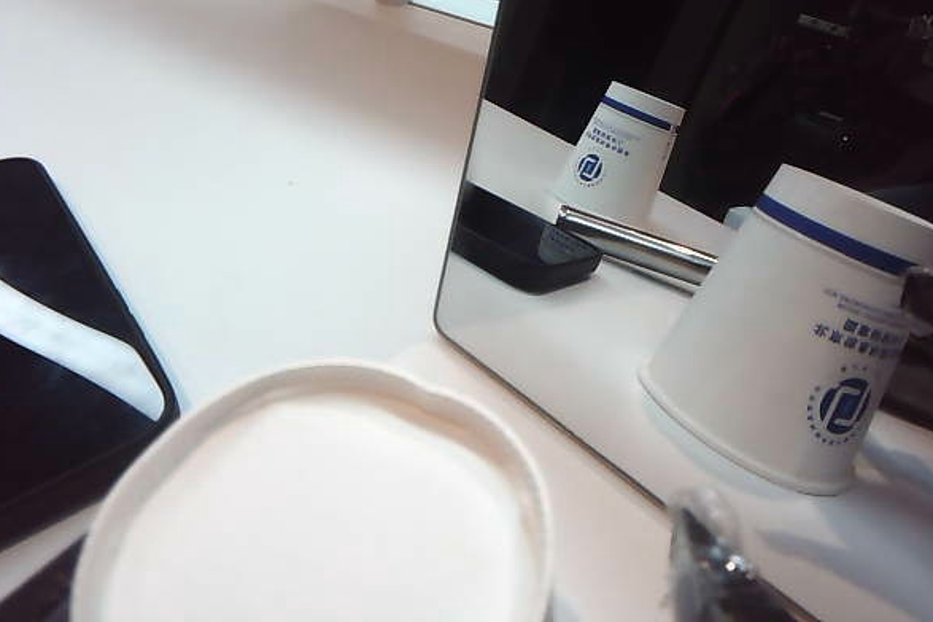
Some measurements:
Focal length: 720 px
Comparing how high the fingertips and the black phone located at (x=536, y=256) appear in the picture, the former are lower.
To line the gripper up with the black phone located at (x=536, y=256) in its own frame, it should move 2.5 centimetres to the right and 3.0 centimetres down.
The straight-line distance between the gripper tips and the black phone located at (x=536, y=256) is 11.7 centimetres.
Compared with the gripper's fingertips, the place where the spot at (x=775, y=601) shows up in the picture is lower.
